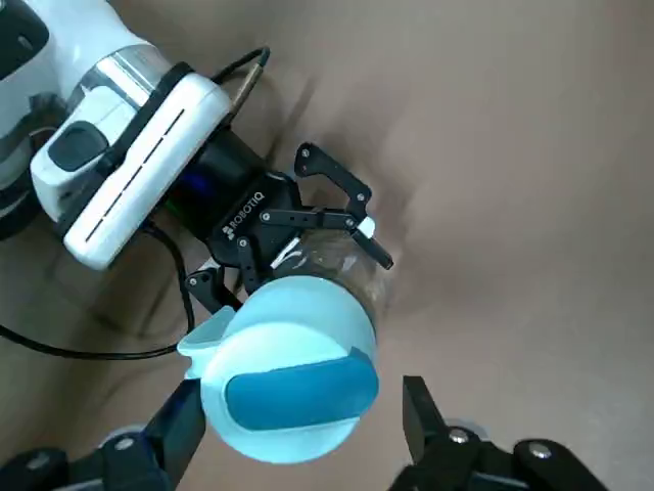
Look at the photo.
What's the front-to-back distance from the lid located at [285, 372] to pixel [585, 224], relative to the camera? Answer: about 16.8 centimetres
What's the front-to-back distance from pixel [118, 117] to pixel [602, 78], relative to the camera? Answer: about 5.4 centimetres
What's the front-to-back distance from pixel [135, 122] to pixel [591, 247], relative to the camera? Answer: about 11.0 centimetres
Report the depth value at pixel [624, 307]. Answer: about 30.3 centimetres
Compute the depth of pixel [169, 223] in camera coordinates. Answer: about 34.7 centimetres
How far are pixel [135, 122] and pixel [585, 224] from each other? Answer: about 31.2 centimetres
